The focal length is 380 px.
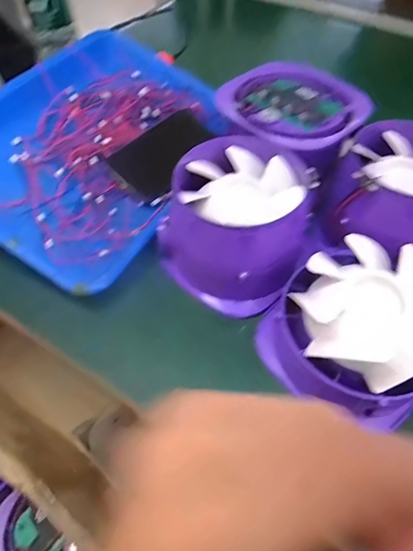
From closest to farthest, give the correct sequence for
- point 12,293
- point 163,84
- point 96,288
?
1. point 96,288
2. point 12,293
3. point 163,84

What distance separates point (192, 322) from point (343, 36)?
747 millimetres

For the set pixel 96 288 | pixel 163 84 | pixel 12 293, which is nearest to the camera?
pixel 96 288

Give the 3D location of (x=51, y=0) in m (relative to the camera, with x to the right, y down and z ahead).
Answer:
(-0.210, -0.374, 0.522)

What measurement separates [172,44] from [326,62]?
0.364 m

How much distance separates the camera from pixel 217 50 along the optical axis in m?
0.994

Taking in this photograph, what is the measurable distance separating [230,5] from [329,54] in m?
0.260

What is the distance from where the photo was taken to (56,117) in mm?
456

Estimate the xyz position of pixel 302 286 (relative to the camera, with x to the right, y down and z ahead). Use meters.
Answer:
(0.080, 0.009, 0.318)

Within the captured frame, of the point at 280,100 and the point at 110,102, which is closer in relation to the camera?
the point at 280,100

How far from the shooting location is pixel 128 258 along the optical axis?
0.362 m

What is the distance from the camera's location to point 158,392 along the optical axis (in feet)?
1.276

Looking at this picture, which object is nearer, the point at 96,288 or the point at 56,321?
the point at 96,288

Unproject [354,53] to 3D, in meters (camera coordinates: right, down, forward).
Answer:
(0.320, -0.479, 0.828)

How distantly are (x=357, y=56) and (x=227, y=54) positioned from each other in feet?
1.091

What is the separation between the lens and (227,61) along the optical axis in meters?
1.012

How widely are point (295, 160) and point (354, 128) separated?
2.88 inches

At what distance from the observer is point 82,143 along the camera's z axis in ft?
1.463

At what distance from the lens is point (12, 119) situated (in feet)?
1.449

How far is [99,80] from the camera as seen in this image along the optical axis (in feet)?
1.619

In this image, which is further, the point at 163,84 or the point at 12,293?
the point at 163,84

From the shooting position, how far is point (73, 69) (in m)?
0.481

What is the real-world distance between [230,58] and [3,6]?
0.596 meters
